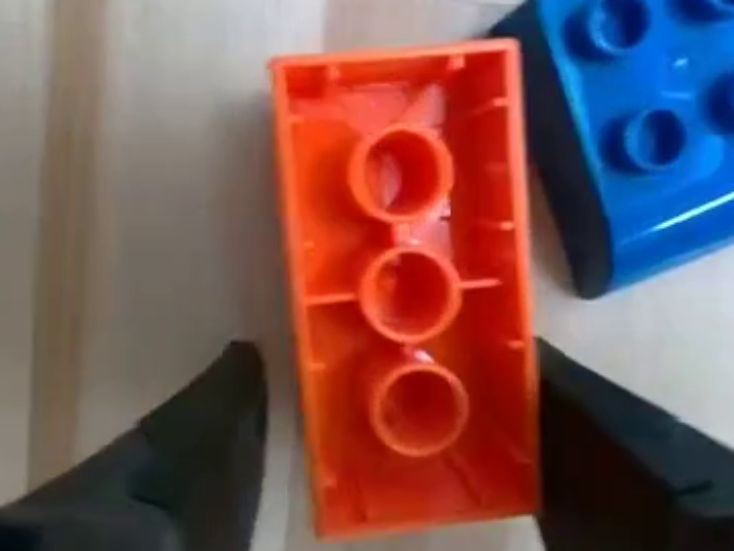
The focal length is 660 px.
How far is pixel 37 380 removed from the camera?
10.4cm

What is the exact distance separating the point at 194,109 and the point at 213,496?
0.058 meters

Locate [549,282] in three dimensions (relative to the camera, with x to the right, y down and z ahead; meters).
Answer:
(0.030, 0.001, 0.112)

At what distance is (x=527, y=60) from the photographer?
0.297 feet

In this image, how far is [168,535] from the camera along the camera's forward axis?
0.060 meters

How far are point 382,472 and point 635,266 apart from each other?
1.81 inches

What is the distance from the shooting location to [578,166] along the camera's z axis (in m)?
0.094

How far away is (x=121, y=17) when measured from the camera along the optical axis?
0.096 meters

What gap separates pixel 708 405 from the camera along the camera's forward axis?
0.120 meters

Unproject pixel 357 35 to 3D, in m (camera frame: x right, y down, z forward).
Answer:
(-0.002, -0.037, 0.102)

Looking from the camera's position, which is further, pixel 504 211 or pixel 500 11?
pixel 500 11

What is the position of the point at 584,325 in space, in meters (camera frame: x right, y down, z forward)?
(0.036, 0.008, 0.114)

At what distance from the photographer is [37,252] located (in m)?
0.100

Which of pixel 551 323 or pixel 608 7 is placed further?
pixel 551 323

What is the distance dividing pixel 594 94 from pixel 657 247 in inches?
0.91

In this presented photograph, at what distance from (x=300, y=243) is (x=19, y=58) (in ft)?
0.182

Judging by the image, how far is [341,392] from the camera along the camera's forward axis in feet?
0.274

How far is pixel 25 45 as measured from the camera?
95 millimetres

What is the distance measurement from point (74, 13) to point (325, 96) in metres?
0.045

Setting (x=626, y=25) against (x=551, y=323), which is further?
(x=551, y=323)

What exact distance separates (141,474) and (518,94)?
58 millimetres
